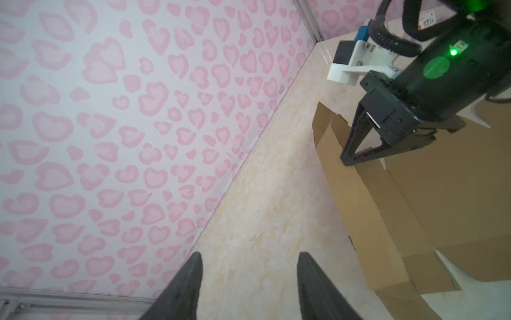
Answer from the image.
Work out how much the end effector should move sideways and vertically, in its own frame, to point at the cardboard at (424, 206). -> right: 290 mm, down: 106 mm
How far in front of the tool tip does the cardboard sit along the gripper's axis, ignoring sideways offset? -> about 165 mm
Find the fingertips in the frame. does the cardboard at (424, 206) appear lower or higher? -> higher
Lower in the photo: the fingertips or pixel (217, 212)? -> the fingertips
